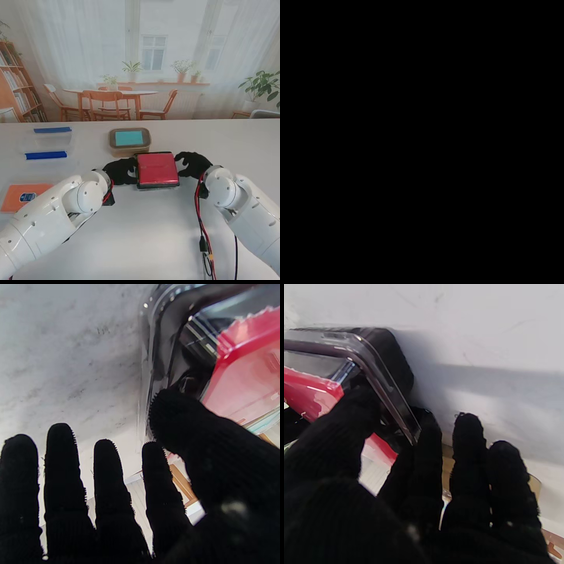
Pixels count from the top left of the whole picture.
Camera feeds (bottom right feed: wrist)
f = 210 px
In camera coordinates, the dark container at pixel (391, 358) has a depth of 124 millimetres.
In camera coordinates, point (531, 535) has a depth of 87 millimetres.
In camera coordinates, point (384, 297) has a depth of 114 millimetres.
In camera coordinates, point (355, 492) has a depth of 60 millimetres.
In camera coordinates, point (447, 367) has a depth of 137 millimetres.
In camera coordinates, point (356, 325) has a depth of 143 millimetres.
